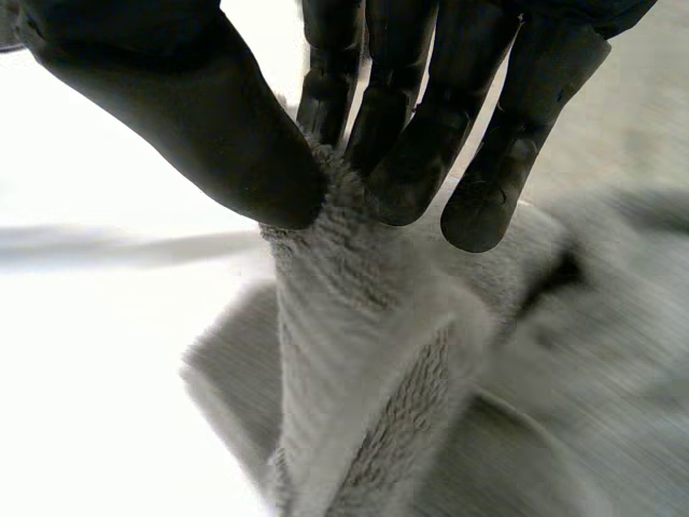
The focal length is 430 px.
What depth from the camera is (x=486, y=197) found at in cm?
11.5

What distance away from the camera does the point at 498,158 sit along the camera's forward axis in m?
0.117

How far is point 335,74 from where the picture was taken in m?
0.143

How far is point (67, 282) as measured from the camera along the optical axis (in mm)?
292

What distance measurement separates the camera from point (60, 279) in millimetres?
294

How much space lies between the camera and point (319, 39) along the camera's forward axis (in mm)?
136

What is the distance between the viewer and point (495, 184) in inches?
4.54

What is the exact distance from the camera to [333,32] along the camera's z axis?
0.133 metres
